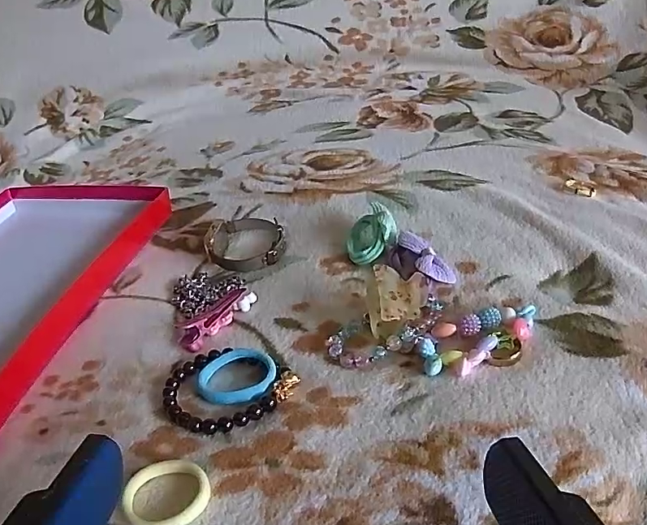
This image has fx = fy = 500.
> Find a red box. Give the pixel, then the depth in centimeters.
(62,306), 28 cm
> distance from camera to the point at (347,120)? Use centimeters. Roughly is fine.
54 cm
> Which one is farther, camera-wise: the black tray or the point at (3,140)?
not in the image
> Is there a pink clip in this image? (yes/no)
yes
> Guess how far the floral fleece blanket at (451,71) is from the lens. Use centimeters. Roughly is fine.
60 cm
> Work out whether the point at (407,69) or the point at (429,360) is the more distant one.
the point at (407,69)
